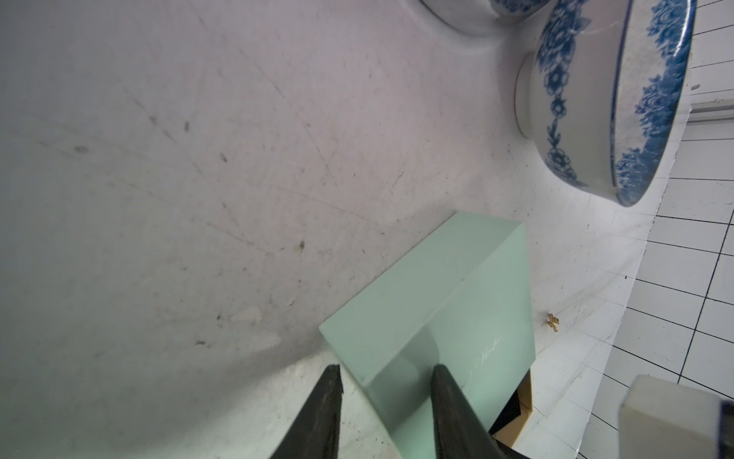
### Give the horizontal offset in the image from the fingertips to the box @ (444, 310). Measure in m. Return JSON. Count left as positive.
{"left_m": -0.025}

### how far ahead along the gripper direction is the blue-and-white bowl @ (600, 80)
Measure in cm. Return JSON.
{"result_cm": 4.5}

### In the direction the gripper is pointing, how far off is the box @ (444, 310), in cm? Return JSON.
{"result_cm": 0.6}

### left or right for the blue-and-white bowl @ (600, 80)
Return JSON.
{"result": "right"}

